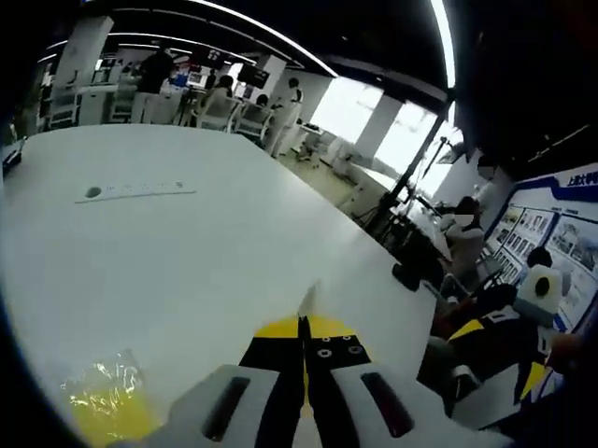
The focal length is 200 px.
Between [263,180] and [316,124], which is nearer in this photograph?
[263,180]

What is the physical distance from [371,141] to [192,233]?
501.8 centimetres

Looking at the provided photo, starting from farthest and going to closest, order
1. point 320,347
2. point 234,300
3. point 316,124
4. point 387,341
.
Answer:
point 316,124
point 387,341
point 234,300
point 320,347

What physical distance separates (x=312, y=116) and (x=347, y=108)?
104.4 centimetres

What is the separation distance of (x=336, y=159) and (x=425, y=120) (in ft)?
8.37

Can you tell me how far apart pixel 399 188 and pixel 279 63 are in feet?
22.14

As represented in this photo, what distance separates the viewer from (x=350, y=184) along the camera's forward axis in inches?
186.06

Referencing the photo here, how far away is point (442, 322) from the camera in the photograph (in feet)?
2.29

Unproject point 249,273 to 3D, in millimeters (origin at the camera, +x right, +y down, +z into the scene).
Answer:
(-83, 77, 292)

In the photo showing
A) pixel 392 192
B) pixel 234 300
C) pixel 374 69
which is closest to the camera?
pixel 234 300

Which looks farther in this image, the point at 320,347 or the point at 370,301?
the point at 370,301

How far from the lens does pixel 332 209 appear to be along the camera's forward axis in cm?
66.0

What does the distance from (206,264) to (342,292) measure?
0.792 ft

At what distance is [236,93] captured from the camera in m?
2.94

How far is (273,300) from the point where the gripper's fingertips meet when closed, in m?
0.17

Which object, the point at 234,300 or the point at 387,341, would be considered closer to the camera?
the point at 234,300

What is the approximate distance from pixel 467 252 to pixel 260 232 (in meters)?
1.62

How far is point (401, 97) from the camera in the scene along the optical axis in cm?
377.5

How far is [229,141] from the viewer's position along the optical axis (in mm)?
813

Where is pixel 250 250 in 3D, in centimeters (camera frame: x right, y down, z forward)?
(-9.1, 4.6, 33.6)

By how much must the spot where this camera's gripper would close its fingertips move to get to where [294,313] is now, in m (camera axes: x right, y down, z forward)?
(-0.010, 0.080, 0.145)

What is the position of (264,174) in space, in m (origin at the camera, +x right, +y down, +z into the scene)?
(-0.131, -0.172, 0.658)

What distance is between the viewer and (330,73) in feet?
14.72

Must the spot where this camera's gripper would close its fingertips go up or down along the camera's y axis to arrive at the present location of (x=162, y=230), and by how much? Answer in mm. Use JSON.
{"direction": "up", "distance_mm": 41}

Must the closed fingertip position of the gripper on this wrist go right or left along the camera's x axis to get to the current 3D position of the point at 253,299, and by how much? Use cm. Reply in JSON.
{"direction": "left", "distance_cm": 6.7}

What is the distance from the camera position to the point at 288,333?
0.08 meters

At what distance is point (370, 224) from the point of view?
0.84m
